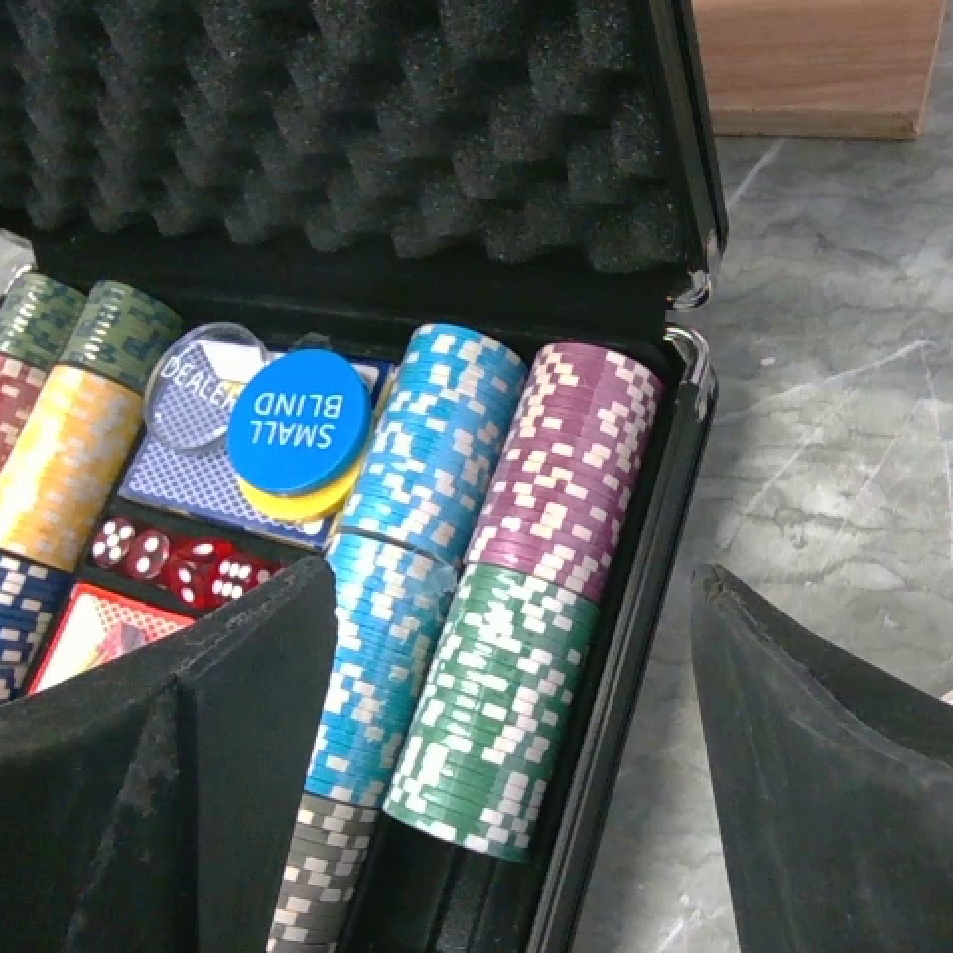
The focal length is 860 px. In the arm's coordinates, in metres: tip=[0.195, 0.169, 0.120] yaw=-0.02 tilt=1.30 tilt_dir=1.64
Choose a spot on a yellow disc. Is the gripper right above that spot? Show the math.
Yellow disc: pixel (282, 507)
Where the gripper would land: (627, 670)
Offset right in the image ≈ -0.108 m
Offset up in the image ≈ 0.057 m
Image right, in the arm's axes = (cos(yaw), sin(yaw)) = (cos(-0.02), sin(-0.02)) = (1.000, -0.020)
Image up, in the arm's axes = (-sin(yaw), cos(yaw)) = (0.020, 1.000)
Move = offset right × image right + offset up × image up = -0.108 × (1.000, -0.020) + 0.057 × (0.020, 1.000) = (-0.107, 0.059) m
Goal = tip + move = (0.195, 0.169) + (-0.107, 0.059) = (0.088, 0.228) m
Length of the move = √((-0.107)² + 0.059²) = 0.122 m
Lined up (within 0.02 m)? 0.122 ≥ 0.02, so no
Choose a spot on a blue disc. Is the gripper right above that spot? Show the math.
Blue disc: pixel (300, 408)
Where the gripper would land: (627, 670)
Offset right in the image ≈ -0.101 m
Offset up in the image ≈ 0.087 m
Image right, in the arm's axes = (cos(yaw), sin(yaw)) = (cos(-0.02), sin(-0.02)) = (1.000, -0.020)
Image up, in the arm's axes = (-sin(yaw), cos(yaw)) = (0.020, 1.000)
Move = offset right × image right + offset up × image up = -0.101 × (1.000, -0.020) + 0.087 × (0.020, 1.000) = (-0.099, 0.089) m
Goal = tip + move = (0.195, 0.169) + (-0.099, 0.089) = (0.096, 0.258) m
Length of the move = √((-0.099)² + 0.089²) = 0.133 m
Lined up (within 0.02 m)? 0.133 ≥ 0.02, so no
